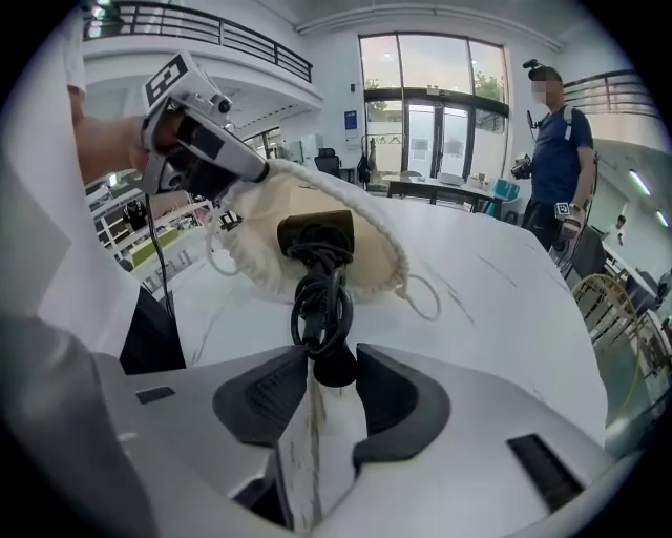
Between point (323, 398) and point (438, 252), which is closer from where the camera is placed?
point (323, 398)

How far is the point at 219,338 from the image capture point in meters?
0.152

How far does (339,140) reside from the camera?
341.5 cm

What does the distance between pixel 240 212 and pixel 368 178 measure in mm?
4262

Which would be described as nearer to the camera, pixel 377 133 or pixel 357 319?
pixel 357 319

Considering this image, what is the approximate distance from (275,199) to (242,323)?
151 mm

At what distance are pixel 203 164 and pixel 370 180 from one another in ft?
14.761

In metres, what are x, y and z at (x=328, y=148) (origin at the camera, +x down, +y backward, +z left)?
(-2.199, -2.588, 0.106)

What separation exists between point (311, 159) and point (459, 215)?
431.0 centimetres

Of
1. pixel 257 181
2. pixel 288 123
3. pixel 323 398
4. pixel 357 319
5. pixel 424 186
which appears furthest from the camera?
pixel 288 123

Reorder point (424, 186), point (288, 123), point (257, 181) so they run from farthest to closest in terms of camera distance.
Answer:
1. point (288, 123)
2. point (424, 186)
3. point (257, 181)

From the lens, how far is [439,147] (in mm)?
2869

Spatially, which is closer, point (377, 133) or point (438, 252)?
point (438, 252)

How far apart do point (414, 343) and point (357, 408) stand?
3.08 inches

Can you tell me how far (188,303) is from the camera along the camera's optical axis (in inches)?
7.96

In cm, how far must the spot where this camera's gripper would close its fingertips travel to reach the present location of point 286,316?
8.6

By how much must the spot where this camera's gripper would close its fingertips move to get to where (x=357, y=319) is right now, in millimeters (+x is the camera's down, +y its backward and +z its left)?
(6, -58, -33)

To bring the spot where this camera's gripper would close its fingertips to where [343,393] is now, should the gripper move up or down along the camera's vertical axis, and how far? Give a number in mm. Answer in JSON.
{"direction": "down", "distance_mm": 49}

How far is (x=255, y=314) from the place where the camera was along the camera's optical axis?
181mm

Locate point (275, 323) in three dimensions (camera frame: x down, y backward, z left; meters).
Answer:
(0.066, -0.169, 0.066)

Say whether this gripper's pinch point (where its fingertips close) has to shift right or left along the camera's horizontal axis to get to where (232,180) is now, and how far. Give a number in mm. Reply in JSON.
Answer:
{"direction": "left", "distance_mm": 102}

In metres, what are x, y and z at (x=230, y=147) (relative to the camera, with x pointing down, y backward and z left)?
(-0.105, -0.107, 0.092)

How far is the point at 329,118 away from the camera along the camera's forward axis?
3.171 metres

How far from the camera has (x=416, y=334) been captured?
0.461ft

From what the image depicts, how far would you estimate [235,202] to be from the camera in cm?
14.8

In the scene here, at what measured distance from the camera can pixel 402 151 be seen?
3.244m

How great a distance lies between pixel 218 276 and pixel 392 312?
0.291 m
